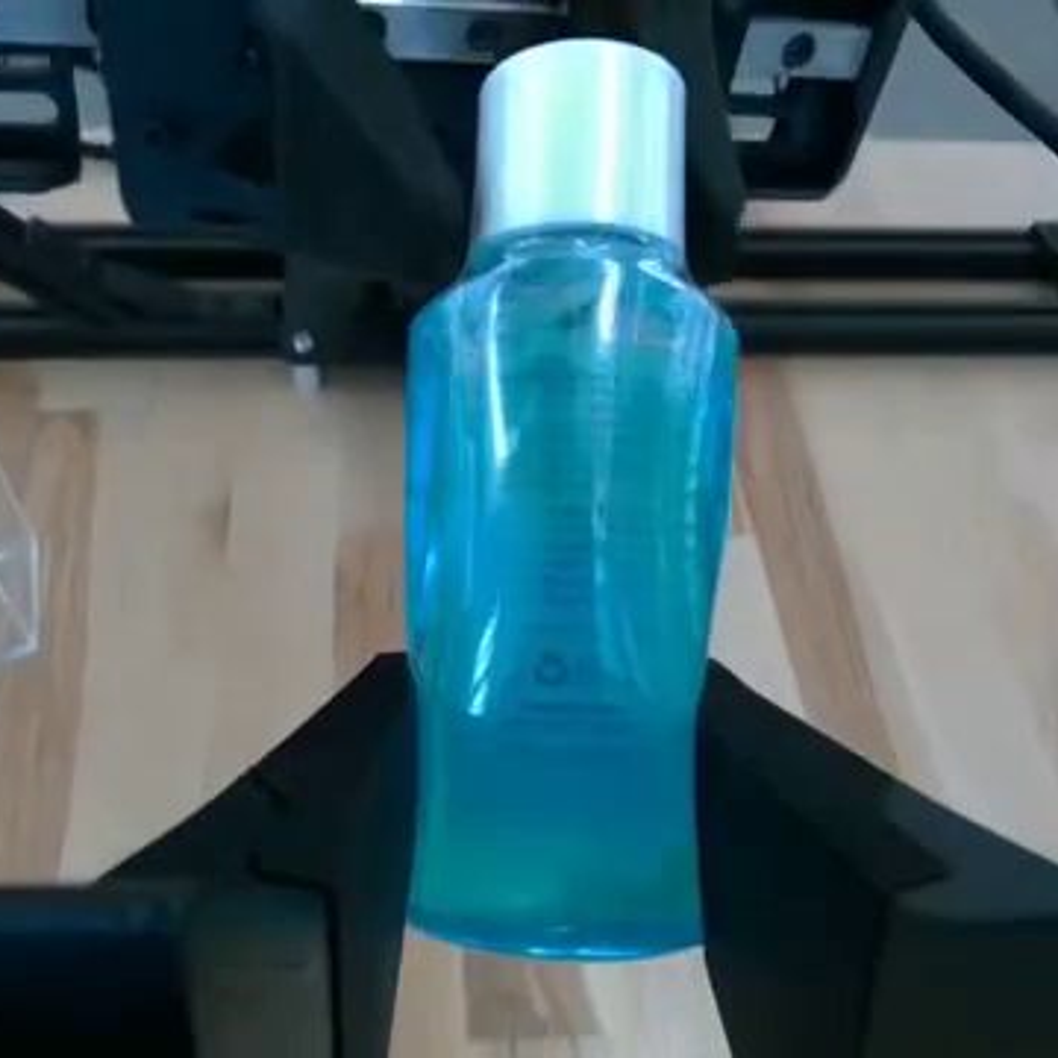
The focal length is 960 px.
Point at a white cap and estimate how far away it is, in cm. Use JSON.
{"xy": [583, 98], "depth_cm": 10.0}
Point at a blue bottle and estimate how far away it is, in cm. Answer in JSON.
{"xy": [571, 395], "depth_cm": 9.4}
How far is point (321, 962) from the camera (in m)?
0.060
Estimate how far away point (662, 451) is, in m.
0.095
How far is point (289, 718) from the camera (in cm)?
34.4
